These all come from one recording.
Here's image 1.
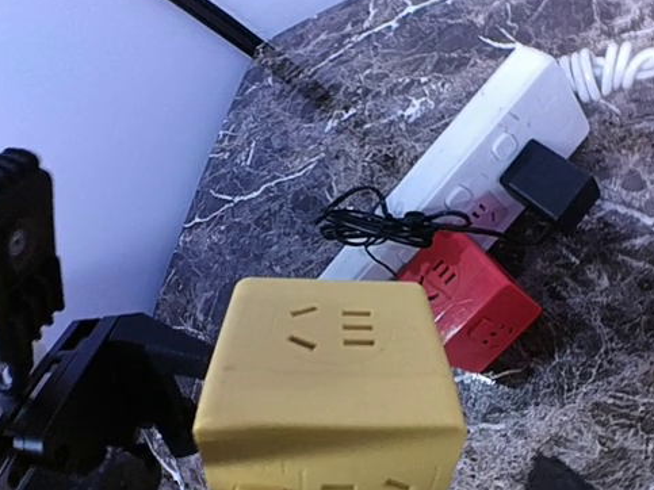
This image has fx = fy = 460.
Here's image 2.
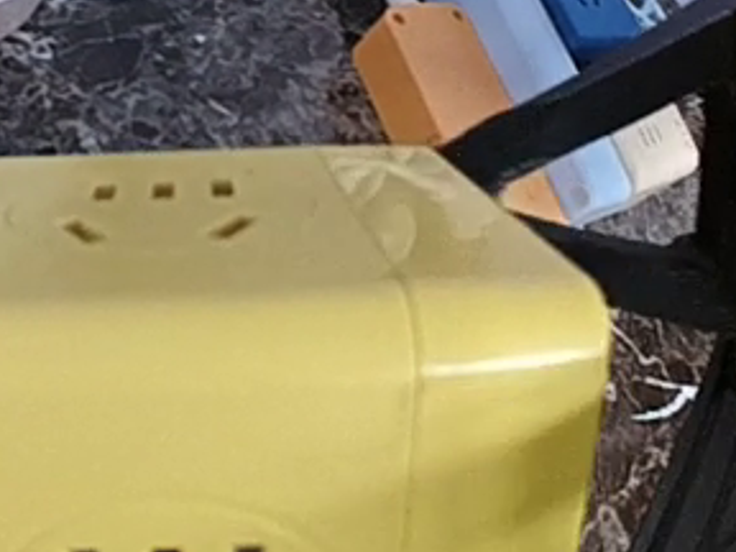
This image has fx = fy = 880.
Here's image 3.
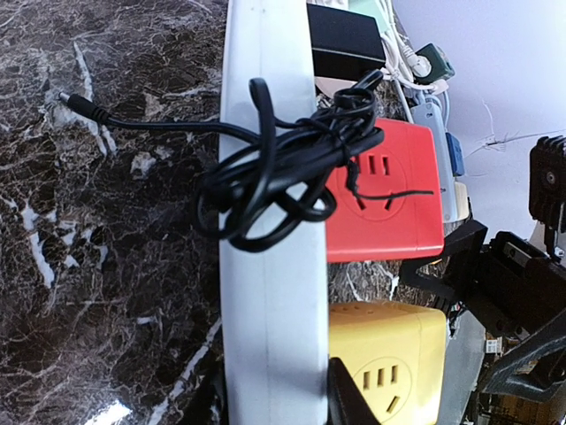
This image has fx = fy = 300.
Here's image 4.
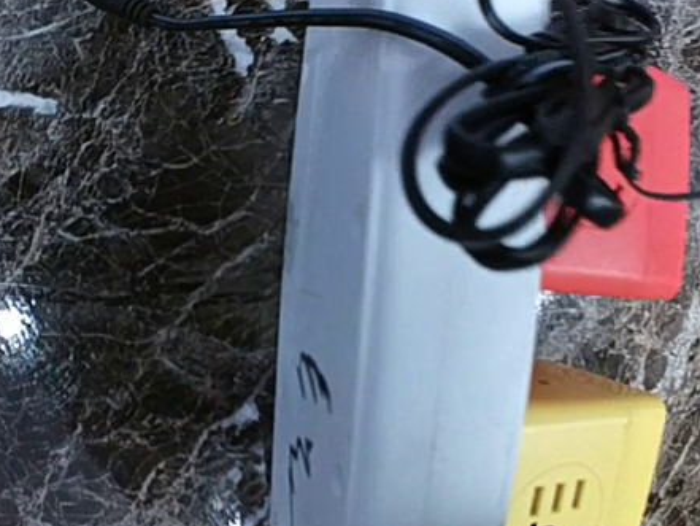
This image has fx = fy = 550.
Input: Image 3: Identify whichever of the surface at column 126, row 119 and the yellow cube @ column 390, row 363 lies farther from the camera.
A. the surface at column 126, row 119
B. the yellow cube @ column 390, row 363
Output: A
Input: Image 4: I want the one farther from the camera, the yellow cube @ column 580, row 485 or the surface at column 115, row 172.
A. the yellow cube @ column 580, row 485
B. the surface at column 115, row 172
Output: B
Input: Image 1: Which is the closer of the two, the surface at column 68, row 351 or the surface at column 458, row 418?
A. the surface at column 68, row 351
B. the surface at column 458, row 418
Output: B
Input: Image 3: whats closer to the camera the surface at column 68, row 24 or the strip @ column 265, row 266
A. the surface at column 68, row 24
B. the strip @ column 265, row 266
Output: B
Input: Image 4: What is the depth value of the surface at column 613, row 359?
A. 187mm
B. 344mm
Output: A
